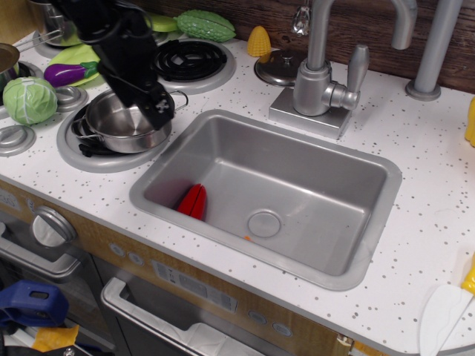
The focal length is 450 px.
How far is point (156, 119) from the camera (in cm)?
43.0
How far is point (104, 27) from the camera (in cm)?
36.9
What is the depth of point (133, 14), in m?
0.379
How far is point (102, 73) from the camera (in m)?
0.443
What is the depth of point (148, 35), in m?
0.402
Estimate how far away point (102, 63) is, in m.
0.441
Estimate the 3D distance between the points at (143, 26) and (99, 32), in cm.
4.1
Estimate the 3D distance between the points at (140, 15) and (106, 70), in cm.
8.0
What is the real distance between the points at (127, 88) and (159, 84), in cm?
7.8
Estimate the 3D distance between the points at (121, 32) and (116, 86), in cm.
8.9
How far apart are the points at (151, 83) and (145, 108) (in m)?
0.029
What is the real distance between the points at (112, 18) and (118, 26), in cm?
0.9
